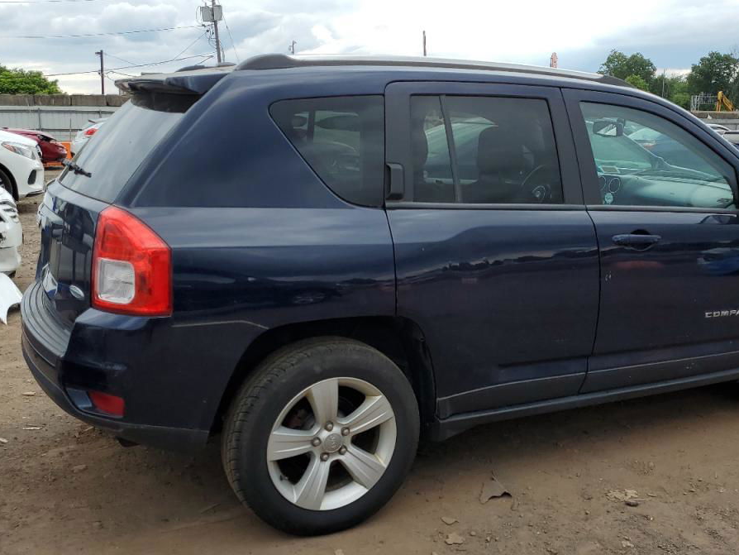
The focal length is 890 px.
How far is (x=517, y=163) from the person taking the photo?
380cm

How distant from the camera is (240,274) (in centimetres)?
315

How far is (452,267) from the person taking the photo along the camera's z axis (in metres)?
3.50

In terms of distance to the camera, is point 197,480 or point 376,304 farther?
point 197,480

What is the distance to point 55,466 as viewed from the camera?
4158 millimetres

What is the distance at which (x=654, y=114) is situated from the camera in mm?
4197

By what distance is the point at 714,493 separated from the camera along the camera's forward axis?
12.6 feet

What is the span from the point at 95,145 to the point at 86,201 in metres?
0.52

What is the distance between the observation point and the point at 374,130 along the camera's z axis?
352cm

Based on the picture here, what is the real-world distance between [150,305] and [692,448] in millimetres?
2781

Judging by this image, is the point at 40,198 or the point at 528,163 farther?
the point at 40,198

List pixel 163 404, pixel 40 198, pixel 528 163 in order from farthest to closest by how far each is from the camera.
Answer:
pixel 40 198, pixel 528 163, pixel 163 404

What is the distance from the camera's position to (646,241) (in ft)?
12.9

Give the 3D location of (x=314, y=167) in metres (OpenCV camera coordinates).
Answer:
(-0.20, -0.41, 3.39)

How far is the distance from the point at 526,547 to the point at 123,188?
79.3 inches

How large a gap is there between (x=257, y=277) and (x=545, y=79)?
1659mm

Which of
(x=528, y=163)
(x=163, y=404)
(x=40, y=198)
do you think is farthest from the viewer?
(x=40, y=198)

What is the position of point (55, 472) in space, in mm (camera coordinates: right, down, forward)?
(-1409, 880, 4098)

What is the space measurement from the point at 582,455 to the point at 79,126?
2993 centimetres

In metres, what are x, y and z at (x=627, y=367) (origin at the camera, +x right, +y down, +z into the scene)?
(1.19, 0.42, 4.03)

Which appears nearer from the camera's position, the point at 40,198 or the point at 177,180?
the point at 177,180

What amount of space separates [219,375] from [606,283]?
5.69 feet

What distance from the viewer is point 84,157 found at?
391 centimetres
